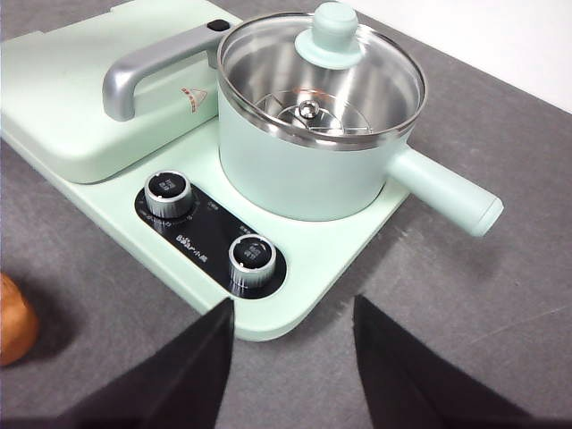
hmm, the pot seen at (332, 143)... left of my hand or right? Tell me briefly.
Right, that's it.
What is the projected distance from the fingertips to the pot along the approach direction (m)? Tell me briefly.
Estimated 0.156 metres.
